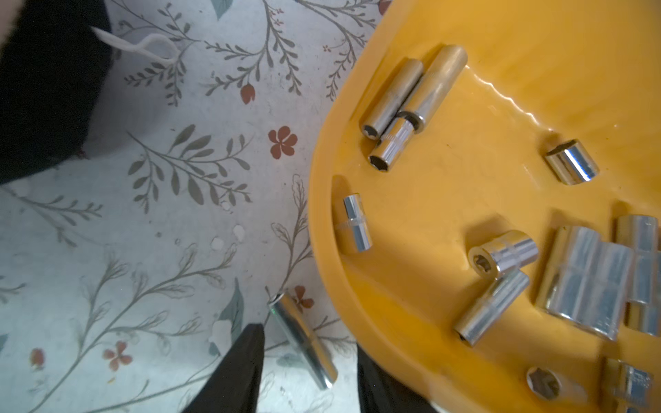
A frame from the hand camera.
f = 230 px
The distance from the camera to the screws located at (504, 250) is 12 cm.
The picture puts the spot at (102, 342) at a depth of 10 cm.
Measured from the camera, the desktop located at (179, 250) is 11 cm away.
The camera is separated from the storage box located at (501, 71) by 12 cm.
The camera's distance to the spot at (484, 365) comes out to 12 cm.
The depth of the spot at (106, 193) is 11 cm.
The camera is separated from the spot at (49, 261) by 10 cm.
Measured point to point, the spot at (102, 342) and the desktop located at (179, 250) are 5 cm apart.
